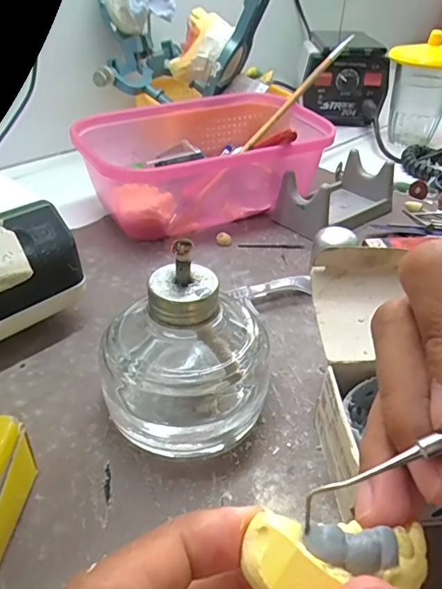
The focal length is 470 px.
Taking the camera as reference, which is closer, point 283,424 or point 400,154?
point 283,424

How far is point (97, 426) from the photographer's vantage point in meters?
0.214

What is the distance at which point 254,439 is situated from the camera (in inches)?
8.30

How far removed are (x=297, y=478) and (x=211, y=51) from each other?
0.377 m

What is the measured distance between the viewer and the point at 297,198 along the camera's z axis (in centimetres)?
36.1

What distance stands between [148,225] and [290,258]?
0.105 metres

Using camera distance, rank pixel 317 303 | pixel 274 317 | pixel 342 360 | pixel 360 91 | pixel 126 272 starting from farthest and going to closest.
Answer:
pixel 360 91
pixel 126 272
pixel 274 317
pixel 317 303
pixel 342 360

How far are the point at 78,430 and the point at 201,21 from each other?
0.382 meters

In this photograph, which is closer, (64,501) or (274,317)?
(64,501)

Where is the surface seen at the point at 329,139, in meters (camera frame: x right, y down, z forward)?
(0.084, -0.121, 0.369)

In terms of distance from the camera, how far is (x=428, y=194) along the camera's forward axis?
1.418 ft

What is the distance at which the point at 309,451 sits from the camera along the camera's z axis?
20.6 centimetres

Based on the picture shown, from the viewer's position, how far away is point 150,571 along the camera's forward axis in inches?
3.94

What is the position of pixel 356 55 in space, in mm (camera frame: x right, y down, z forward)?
(158, -280, 553)

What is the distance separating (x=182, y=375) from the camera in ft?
0.637

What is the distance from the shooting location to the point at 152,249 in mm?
345

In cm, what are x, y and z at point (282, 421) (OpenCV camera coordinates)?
(2.8, 5.9, 21.9)

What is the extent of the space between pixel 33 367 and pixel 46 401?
26 millimetres

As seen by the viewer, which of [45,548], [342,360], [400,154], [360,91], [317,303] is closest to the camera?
[45,548]

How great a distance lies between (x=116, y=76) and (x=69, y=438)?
0.360 m

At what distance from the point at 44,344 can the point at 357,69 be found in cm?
49.9

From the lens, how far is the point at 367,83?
57.6 centimetres

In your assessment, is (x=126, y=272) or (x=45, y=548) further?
(x=126, y=272)
